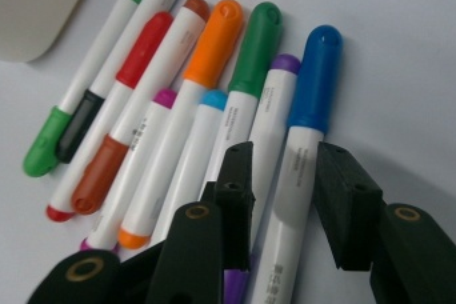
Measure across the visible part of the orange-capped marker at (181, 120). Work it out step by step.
True size ≈ 13.9 cm
Opposite edges: (125, 247), (235, 2)
Size in pixels = √((235 - 125)² + (247 - 2)²) = 269 px
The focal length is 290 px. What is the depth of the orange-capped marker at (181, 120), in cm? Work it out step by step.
Depth = focal length · true size / size in pixels = 290 · 13.9 / 269 = 15.0 cm
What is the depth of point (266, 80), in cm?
14.0
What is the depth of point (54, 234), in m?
0.183
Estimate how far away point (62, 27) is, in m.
0.205
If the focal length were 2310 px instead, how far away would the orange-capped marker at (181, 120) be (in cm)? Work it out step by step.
Depth = focal length · true size / size in pixels = 2310 · 13.9 / 269 = 119.4 cm
